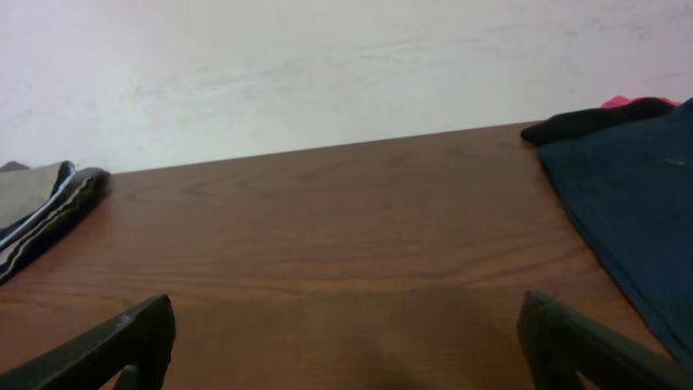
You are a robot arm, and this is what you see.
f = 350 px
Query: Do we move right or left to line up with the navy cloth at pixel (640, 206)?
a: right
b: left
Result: a
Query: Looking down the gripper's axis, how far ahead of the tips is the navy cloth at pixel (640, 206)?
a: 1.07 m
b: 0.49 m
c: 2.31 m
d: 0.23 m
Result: d
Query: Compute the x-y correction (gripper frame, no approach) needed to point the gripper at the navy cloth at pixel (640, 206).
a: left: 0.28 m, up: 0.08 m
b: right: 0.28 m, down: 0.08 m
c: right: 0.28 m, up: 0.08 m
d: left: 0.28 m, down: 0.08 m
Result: b
